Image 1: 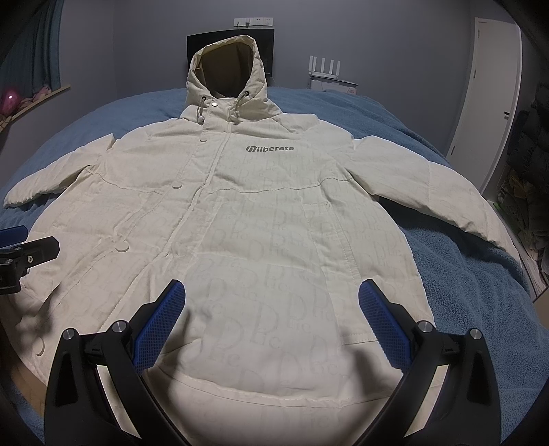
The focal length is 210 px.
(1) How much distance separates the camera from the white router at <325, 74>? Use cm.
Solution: 132.1
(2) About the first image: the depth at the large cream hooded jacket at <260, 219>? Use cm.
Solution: 20.8
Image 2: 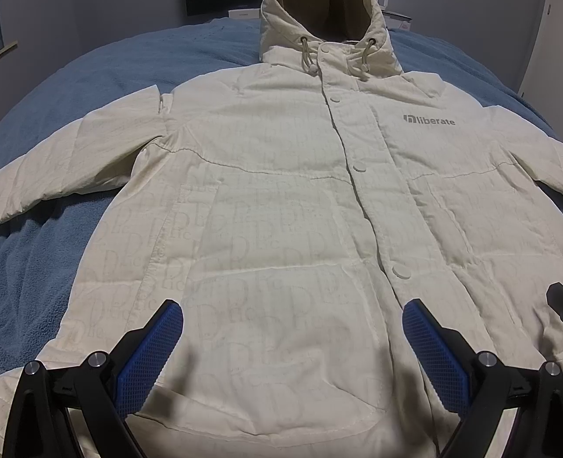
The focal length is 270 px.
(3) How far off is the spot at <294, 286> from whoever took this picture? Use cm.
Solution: 17.1
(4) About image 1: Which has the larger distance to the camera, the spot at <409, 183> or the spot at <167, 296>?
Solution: spot at <409, 183>
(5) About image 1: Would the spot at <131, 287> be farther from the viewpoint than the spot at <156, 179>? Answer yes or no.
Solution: no
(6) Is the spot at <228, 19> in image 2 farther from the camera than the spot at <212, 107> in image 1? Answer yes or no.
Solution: yes
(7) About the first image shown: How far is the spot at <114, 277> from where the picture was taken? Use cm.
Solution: 14.3
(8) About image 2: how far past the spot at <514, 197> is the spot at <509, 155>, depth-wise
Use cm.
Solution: 4.7
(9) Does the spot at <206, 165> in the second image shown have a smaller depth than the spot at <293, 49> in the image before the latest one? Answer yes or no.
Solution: yes
